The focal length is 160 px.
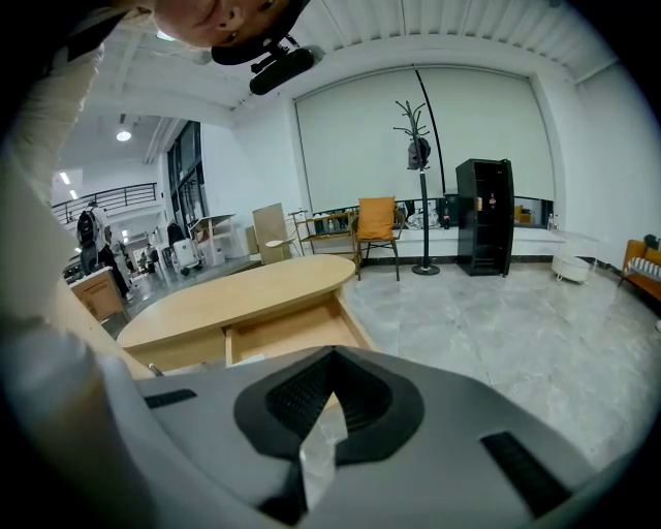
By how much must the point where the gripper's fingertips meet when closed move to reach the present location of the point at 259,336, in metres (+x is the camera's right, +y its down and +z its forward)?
(-0.214, 0.144, 0.312)

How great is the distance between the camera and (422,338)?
0.716 m

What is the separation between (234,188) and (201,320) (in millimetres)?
2847

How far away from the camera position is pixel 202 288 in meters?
0.606

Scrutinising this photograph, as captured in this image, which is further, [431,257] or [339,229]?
[339,229]

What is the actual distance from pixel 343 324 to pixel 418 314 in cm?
68.9

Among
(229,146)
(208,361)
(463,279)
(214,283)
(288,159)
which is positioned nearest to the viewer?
(208,361)

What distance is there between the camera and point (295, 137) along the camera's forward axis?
1.747 m

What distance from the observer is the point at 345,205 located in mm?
1949

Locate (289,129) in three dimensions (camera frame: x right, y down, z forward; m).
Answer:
(-0.593, -1.876, 1.631)

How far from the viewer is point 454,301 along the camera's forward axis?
937mm

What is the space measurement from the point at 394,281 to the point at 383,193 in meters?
1.077

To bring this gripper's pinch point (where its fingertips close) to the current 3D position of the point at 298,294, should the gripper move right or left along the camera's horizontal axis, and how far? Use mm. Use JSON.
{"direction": "left", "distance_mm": 89}

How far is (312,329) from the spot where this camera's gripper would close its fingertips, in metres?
0.366

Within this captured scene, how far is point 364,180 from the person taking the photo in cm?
174.9

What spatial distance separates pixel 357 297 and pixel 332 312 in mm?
781

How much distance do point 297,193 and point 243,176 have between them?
116.2 centimetres

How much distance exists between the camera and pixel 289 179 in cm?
189.3

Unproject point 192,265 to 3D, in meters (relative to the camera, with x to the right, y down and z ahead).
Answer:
(-2.216, -0.078, 1.955)

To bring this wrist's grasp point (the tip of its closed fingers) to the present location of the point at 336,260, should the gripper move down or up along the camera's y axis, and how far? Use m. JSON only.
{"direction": "up", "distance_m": 0.093}

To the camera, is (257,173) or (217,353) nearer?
(217,353)

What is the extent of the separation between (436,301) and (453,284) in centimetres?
34.3

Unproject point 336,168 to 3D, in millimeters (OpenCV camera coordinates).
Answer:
(27, -1309, 1816)

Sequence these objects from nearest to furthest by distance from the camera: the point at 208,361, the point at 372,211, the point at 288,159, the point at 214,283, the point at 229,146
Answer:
the point at 208,361, the point at 214,283, the point at 372,211, the point at 288,159, the point at 229,146

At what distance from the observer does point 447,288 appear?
1105mm

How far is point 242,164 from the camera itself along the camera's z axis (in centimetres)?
206.6

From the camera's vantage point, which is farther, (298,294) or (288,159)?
(288,159)
